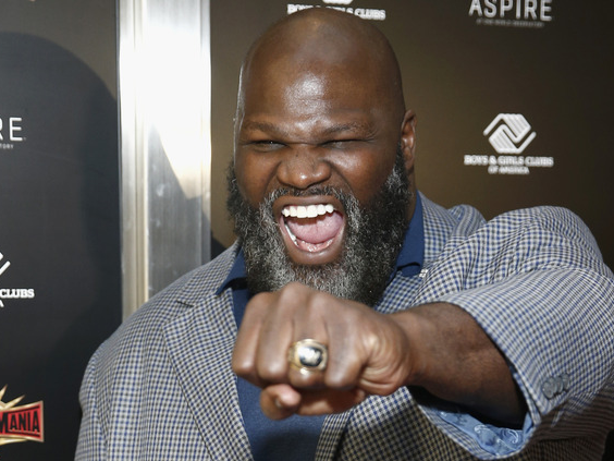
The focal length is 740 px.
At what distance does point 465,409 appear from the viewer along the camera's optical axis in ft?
1.90

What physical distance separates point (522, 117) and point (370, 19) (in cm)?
41

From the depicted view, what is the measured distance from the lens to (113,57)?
150cm

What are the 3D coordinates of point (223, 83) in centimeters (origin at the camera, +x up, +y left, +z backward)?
(30, 17, -153)

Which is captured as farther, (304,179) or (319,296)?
(304,179)

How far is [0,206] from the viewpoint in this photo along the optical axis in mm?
1482

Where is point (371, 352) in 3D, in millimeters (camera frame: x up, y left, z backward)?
(-72, -38, -436)

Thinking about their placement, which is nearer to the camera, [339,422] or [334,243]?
[339,422]

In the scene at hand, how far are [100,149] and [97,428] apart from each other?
606 millimetres

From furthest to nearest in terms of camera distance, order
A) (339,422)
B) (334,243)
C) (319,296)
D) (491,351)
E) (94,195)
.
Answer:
(94,195) → (334,243) → (339,422) → (491,351) → (319,296)

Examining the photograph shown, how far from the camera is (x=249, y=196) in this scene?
40.6 inches

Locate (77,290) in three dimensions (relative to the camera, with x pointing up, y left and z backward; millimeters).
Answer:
(-121, 462, -1525)

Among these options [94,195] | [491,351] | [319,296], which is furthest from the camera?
[94,195]

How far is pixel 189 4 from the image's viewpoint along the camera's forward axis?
59.7 inches

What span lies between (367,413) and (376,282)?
0.20 m

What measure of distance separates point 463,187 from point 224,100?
1.82ft

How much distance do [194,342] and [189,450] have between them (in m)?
0.15

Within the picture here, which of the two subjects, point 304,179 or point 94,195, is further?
point 94,195

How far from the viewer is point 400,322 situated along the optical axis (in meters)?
0.49

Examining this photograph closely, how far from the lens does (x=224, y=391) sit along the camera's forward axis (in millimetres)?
972

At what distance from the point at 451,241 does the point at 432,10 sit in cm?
77

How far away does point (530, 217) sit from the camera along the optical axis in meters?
0.81

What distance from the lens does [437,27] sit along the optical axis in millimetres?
1595
